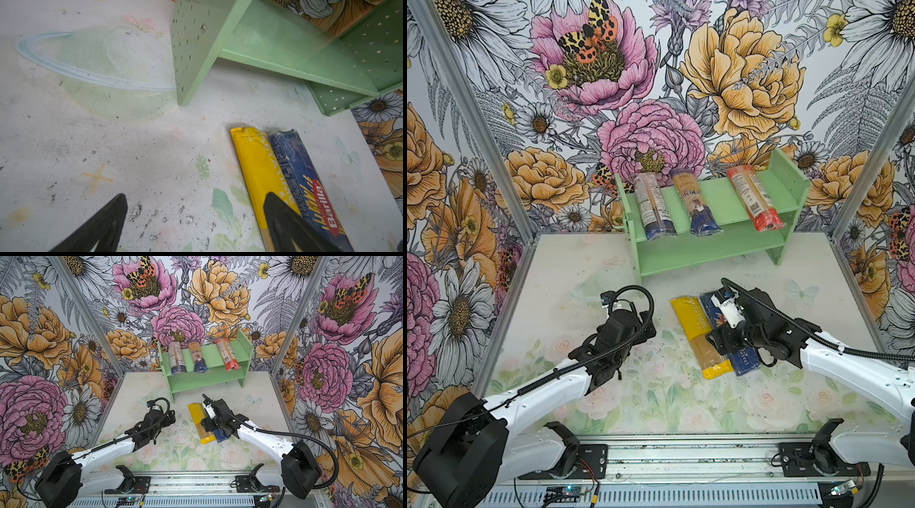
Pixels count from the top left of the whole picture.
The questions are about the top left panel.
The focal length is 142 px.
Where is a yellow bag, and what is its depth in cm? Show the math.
Position in the image: (257, 166)
Edge pixels: (248, 191), (286, 180)
Span in the image = sqrt((286 - 248)^2 + (191 - 180)^2) = 40 px
True span ≈ 7.0 cm
Depth = focal length * true span / span in the image = 142 * 7.0 / 40 = 24.9 cm
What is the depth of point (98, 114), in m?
0.197
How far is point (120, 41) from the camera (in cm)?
26.1
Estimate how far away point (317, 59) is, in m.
0.270
